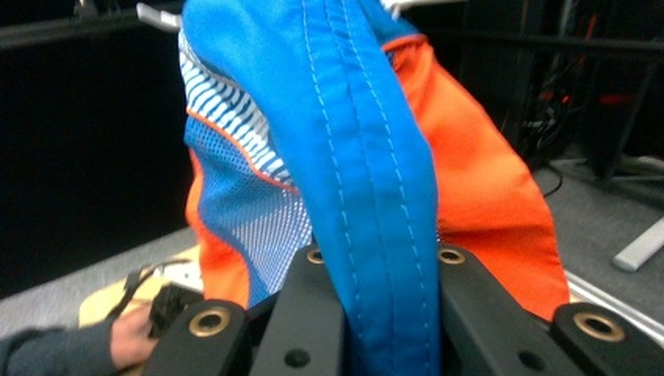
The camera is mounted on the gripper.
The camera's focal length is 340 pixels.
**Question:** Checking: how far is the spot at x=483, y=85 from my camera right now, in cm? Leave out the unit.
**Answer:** 154.0

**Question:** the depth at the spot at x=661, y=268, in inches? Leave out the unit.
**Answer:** 48.7

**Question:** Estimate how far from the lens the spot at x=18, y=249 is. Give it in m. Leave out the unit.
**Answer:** 1.342

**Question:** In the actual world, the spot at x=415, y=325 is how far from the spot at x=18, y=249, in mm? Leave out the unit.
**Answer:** 1807

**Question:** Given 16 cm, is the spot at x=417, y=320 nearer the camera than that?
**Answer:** yep

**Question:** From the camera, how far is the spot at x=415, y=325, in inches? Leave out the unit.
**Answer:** 2.6

